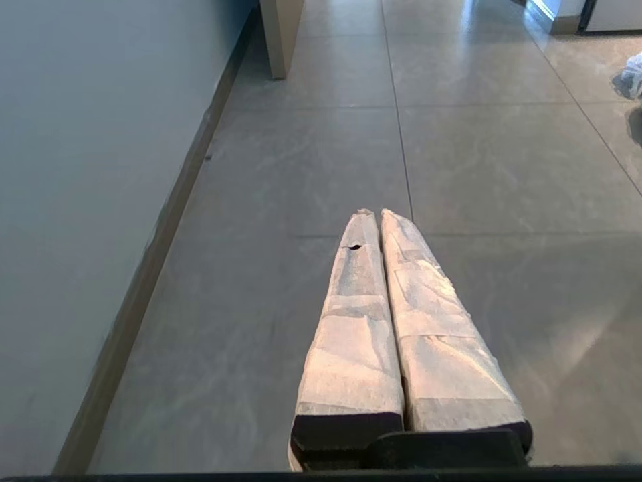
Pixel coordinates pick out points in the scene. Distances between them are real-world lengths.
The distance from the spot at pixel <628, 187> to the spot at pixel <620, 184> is 22 millimetres.
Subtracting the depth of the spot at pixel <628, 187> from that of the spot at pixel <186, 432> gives -372 millimetres.
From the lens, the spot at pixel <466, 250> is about 1007 millimetres away.
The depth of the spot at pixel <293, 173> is 1242 millimetres.
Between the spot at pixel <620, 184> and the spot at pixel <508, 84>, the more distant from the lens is the spot at pixel <508, 84>.
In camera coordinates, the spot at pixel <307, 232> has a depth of 1075 millimetres.
